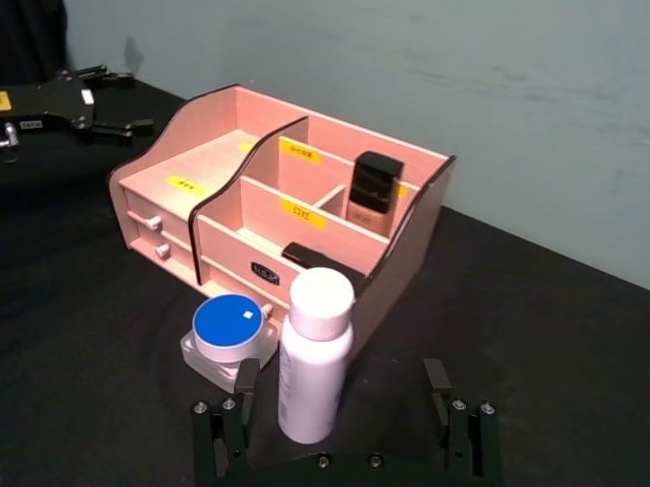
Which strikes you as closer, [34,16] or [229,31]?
[229,31]

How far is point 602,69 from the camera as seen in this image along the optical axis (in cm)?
39.8

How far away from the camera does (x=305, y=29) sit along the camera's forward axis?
56.8 cm

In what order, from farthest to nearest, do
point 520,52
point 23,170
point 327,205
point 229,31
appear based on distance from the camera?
point 229,31
point 23,170
point 520,52
point 327,205

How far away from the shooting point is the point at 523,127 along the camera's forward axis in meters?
0.466

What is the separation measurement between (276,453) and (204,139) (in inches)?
13.56

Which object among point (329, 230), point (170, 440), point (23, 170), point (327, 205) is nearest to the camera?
point (170, 440)

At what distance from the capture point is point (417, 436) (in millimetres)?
307

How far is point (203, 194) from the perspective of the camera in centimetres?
39.0

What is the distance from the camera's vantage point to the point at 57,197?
503 mm

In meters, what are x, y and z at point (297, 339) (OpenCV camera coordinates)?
(-0.014, 0.054, 0.227)

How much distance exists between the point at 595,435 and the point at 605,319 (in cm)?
14.6

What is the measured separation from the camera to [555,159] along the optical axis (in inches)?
18.24

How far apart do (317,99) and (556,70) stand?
32.4 centimetres

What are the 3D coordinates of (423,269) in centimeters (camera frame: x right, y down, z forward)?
(11.4, 2.9, 45.5)

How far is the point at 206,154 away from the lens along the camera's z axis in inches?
17.70

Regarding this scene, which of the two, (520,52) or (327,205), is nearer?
(327,205)

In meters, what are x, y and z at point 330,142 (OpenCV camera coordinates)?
(0.009, -0.111, 0.438)

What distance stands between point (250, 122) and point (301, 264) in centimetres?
22.7

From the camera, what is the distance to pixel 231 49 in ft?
2.190

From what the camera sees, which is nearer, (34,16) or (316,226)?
(316,226)

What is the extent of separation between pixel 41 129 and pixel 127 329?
0.732 feet

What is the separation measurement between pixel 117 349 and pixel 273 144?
23.8cm
